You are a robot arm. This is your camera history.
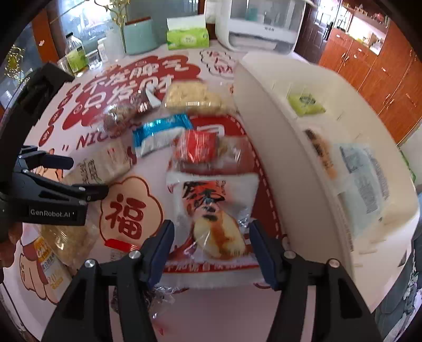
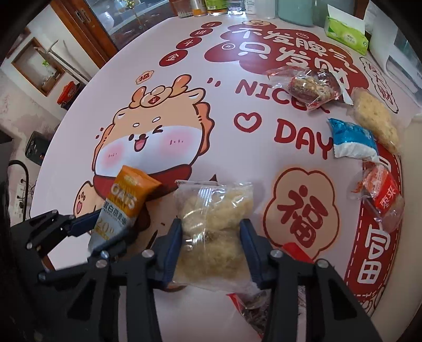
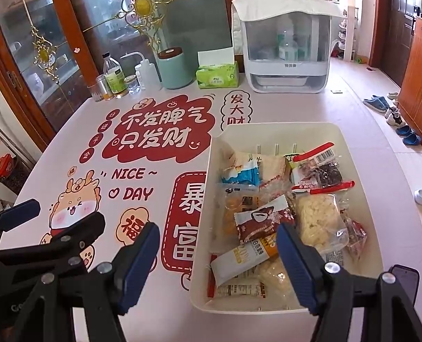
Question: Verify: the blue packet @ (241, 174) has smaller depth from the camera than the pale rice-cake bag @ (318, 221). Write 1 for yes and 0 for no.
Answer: 0

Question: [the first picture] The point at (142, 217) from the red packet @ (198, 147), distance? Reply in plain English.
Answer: The distance from the point at (142, 217) to the red packet @ (198, 147) is 9.3 cm.

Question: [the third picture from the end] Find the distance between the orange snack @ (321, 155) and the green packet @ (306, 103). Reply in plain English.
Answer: Measured point to point, the orange snack @ (321, 155) and the green packet @ (306, 103) are 14.5 cm apart.

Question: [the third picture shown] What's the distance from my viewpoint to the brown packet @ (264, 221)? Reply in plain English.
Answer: The camera is separated from the brown packet @ (264, 221) by 27.9 cm.

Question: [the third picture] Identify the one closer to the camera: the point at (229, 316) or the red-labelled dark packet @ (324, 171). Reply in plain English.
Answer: Measured from the camera, the closer of the point at (229, 316) and the red-labelled dark packet @ (324, 171) is the point at (229, 316).

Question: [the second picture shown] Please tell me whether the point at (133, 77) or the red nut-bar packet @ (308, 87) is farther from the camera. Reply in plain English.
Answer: Looking at the point at (133, 77) and the red nut-bar packet @ (308, 87), the one further back is the point at (133, 77).

